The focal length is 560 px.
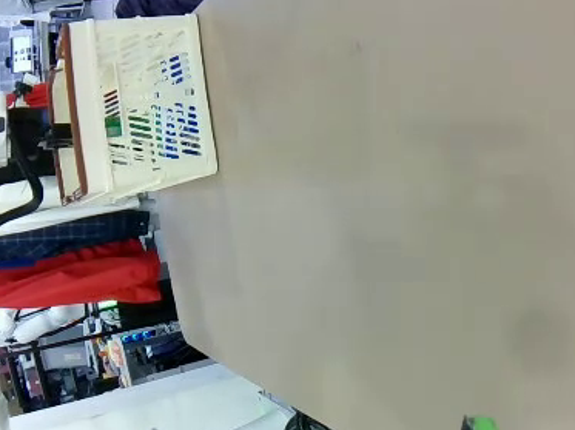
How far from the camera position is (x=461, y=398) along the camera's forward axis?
43.1 cm

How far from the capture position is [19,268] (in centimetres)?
196.6

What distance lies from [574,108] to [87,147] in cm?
62.3

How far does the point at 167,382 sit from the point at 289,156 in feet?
6.16

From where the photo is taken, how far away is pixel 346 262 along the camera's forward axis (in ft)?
1.84

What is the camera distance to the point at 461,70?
38.1 cm

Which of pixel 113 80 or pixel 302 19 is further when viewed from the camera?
pixel 113 80

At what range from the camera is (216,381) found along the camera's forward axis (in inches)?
85.60

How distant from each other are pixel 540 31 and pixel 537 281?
0.545 feet

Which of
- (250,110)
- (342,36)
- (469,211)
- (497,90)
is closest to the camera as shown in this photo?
(497,90)

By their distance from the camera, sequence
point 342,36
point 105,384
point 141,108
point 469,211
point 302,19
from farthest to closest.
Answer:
point 105,384 → point 141,108 → point 302,19 → point 342,36 → point 469,211

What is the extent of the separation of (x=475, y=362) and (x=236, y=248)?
1.537 feet

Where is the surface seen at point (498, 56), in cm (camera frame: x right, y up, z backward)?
(14.0, 11.0, -34.8)

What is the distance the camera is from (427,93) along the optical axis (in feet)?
1.36

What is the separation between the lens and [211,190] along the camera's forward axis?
2.844 feet

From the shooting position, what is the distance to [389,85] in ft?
1.49

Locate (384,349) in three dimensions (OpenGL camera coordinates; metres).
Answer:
(0.093, -0.129, -0.521)

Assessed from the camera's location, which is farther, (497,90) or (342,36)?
(342,36)

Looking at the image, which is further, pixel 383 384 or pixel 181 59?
pixel 181 59

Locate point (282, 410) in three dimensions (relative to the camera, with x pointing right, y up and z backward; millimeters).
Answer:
(-13, -406, -1108)

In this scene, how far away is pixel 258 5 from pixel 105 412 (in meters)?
1.77

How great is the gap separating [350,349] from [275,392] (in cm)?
25.0

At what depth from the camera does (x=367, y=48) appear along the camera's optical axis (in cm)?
47.5
